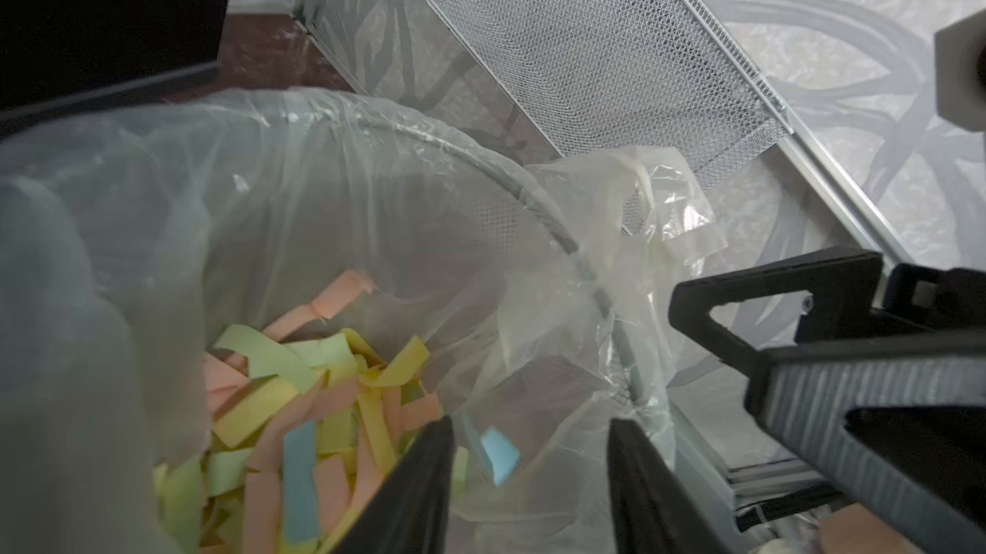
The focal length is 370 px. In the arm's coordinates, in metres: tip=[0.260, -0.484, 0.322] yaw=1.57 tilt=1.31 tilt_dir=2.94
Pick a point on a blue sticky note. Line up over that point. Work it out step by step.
Blue sticky note: pixel (300, 440)
Where the gripper would land: (304, 538)
Offset right in the image ≈ -0.021 m
Offset up in the image ≈ 0.048 m
Image right, in the arm's axes = (cos(yaw), sin(yaw)) = (cos(1.57), sin(1.57)) = (0.001, 1.000)
Image up, in the arm's axes = (-sin(yaw), cos(yaw)) = (-1.000, 0.001)
Move = offset right * image right + offset up * image up = -0.021 * (0.001, 1.000) + 0.048 * (-1.000, 0.001) = (-0.048, -0.021) m
New position = tip + move = (0.260, -0.484) + (-0.048, -0.021) = (0.212, -0.505) m
Length of the move = sqrt((-0.048)^2 + (-0.021)^2) = 0.052 m
Lined up before the move (within 0.02 m)? 0.052 >= 0.02, so no
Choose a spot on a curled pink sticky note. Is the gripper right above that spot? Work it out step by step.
Curled pink sticky note: pixel (426, 406)
Where the gripper would land: (304, 538)
Offset right in the image ≈ 0.061 m
Offset up in the image ≈ 0.086 m
Image right, in the arm's axes = (cos(yaw), sin(yaw)) = (cos(1.57), sin(1.57)) = (0.001, 1.000)
Image up, in the arm's axes = (-sin(yaw), cos(yaw)) = (-1.000, 0.001)
Move = offset right * image right + offset up * image up = 0.061 * (0.001, 1.000) + 0.086 * (-1.000, 0.001) = (-0.086, 0.061) m
New position = tip + move = (0.260, -0.484) + (-0.086, 0.061) = (0.174, -0.423) m
Length of the move = sqrt((-0.086)^2 + 0.061^2) = 0.105 m
Lined up (within 0.02 m)? 0.105 >= 0.02, so no
